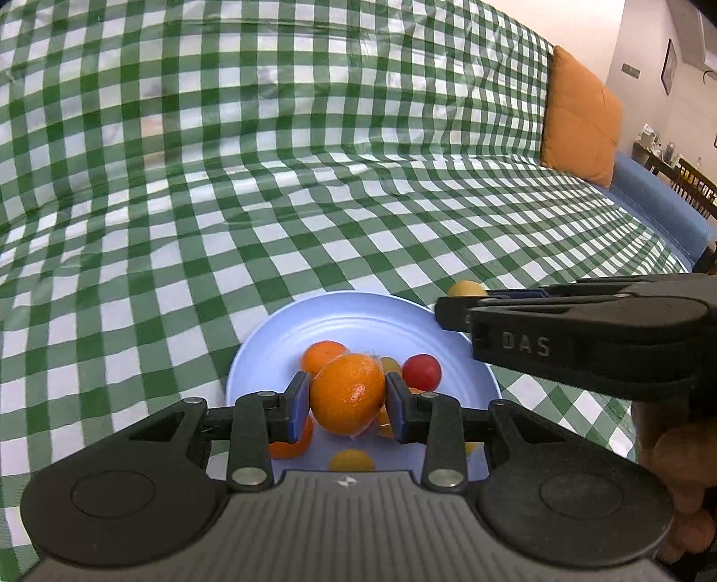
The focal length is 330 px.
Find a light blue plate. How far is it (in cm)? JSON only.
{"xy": [397, 328], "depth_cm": 29.3}
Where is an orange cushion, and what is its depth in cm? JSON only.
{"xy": [581, 132], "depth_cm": 80.8}
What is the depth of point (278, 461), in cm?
19.7
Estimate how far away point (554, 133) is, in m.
0.816
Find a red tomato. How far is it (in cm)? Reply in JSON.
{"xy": [421, 370], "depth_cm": 24.2}
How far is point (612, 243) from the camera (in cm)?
59.1
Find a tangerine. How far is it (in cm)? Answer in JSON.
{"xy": [347, 395], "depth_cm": 12.9}
